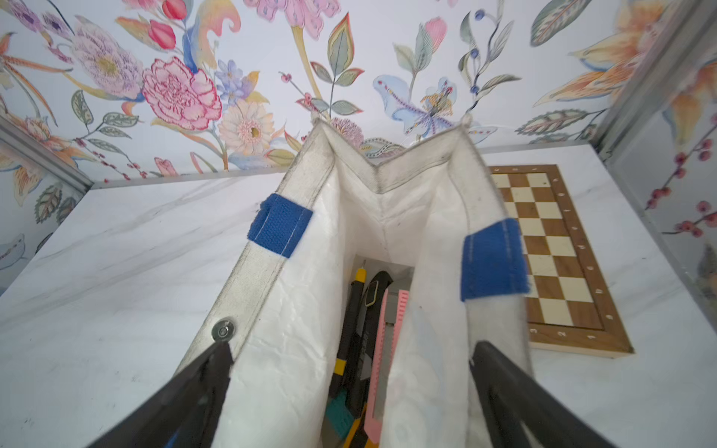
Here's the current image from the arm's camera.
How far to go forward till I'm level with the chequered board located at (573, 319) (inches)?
About 5.1 in along the axis.
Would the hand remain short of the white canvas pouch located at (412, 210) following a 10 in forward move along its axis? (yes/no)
no
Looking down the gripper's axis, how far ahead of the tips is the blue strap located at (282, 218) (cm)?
9.8 cm ahead.
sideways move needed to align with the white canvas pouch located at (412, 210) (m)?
0.052 m to the right, more or less.
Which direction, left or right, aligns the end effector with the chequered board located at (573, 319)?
Should be right.
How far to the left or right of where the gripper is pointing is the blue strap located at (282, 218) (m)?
Roughly 0.051 m to the left.
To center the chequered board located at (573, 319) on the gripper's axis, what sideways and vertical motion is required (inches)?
The gripper should go 9.3 in to the right and 4.8 in down.
